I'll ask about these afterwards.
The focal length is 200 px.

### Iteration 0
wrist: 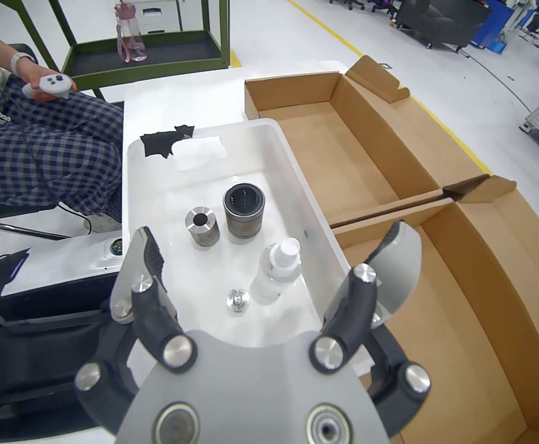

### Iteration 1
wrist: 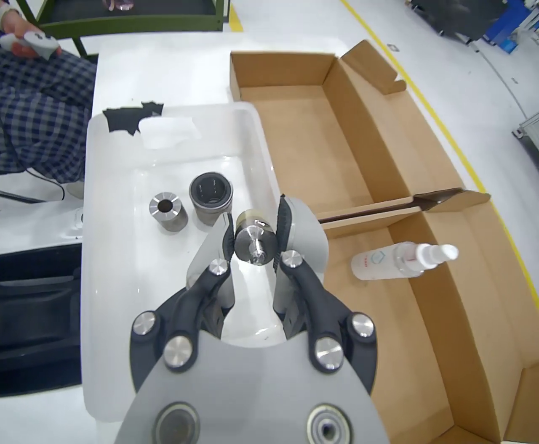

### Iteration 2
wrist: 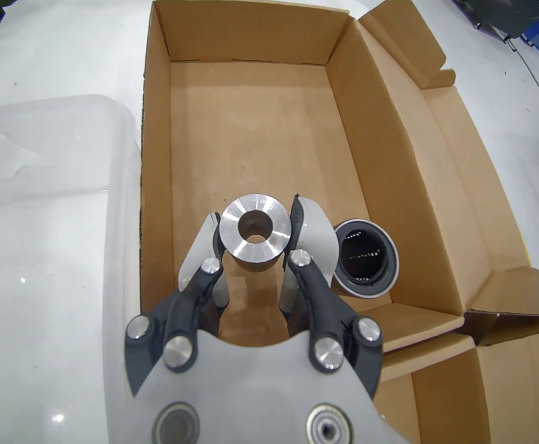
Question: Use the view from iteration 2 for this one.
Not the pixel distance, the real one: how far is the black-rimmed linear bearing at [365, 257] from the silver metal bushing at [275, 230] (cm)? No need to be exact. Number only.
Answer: 8

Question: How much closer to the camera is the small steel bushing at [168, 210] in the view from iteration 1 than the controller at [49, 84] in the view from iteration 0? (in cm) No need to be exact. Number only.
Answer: 17

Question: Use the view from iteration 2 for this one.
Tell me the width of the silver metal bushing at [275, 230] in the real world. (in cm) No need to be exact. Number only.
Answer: 4

